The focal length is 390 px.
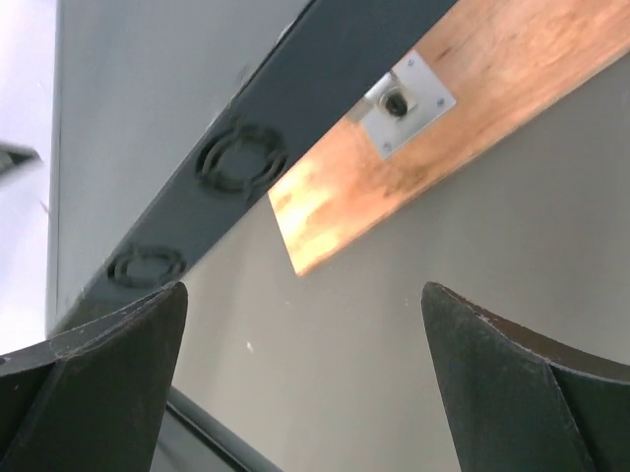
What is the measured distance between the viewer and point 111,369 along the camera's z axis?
9.2cm

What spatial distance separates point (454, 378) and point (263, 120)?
0.108 meters

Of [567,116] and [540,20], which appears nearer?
[567,116]

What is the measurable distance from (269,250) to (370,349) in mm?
211

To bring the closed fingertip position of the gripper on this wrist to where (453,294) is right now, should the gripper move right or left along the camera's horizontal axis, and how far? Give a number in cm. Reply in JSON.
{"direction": "right", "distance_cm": 5.0}

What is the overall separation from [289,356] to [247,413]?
0.351 ft

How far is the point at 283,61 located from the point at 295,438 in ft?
1.483

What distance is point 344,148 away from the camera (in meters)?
0.495

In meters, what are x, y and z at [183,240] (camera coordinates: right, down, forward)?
(-0.062, 0.001, 0.182)

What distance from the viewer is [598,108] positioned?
0.339 m

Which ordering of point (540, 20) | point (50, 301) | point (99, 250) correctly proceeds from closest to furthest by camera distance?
point (99, 250) < point (50, 301) < point (540, 20)

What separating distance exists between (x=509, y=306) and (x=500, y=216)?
0.086 meters

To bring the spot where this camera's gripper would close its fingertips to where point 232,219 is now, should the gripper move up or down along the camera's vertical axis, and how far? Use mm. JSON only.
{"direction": "up", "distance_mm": 29}

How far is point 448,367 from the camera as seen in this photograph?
12.3cm

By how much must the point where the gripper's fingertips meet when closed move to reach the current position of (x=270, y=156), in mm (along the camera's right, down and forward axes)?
(-14, -54, 8)

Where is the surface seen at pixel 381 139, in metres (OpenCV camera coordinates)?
(0.079, -0.119, 0.459)

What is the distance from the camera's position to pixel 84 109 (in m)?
0.253

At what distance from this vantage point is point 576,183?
33.8cm

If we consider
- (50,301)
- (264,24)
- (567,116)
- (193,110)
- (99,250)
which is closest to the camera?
(264,24)

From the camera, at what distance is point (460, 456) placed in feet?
0.363

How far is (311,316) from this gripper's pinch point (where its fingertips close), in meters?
0.345

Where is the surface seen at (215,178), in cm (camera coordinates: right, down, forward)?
(-4.1, -2.5, 15.7)

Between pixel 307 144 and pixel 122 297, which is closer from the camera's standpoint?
pixel 307 144

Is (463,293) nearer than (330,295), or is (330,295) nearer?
(463,293)

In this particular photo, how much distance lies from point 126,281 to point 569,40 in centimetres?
42.7

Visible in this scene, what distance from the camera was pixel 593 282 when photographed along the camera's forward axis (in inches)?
12.45

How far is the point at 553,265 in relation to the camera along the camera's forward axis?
336 millimetres
